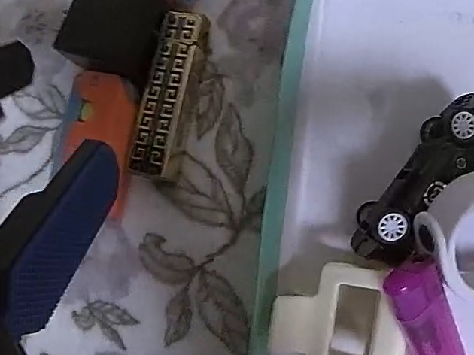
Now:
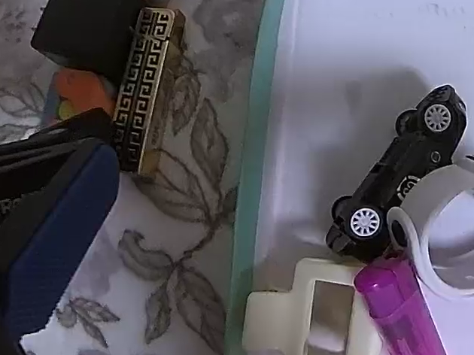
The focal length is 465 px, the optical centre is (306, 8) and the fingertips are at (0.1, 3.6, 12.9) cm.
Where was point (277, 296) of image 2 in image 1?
[300, 300]
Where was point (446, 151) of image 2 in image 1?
[471, 158]
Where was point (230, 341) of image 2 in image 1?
[255, 345]
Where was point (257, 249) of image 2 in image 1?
[282, 253]
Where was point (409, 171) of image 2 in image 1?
[435, 177]
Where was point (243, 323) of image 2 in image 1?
[268, 326]
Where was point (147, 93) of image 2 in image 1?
[172, 97]
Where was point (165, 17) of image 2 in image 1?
[192, 22]
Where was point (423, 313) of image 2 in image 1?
[447, 316]
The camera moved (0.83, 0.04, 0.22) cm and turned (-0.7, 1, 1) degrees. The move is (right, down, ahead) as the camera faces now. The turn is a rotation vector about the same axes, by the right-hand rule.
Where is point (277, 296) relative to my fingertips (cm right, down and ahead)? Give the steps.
Same point in image 1: (300, 300)
Lens distortion: too large to triangulate
Depth ≈ 14.1 cm
Right of the camera ≈ -1.0 cm
Down from the camera ≈ 10.1 cm
Offset = (right, down, depth) − fingertips = (-1.0, 10.1, 14.1) − (0.1, 3.6, 12.9) = (-1.1, 6.5, 1.2) cm
If I closed now, would that point be between the fingertips? no
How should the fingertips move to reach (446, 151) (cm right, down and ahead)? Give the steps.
Same point in image 1: (471, 158)
Lens distortion: too large to triangulate
Depth ≈ 15.4 cm
Right of the camera ≈ 5.0 cm
Down from the camera ≈ 5.1 cm
Offset = (right, down, depth) − fingertips = (5.0, 5.1, 15.4) − (0.1, 3.6, 12.9) = (4.9, 1.5, 2.5) cm
If I closed now, would that point be between the fingertips? no
